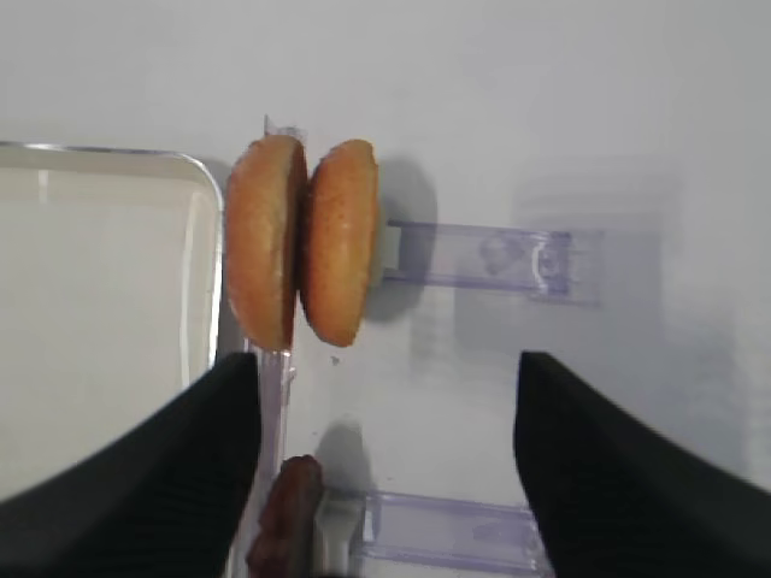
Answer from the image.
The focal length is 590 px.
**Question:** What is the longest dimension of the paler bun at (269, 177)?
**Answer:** 0.084 meters

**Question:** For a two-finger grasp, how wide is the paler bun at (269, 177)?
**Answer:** 0.026 meters

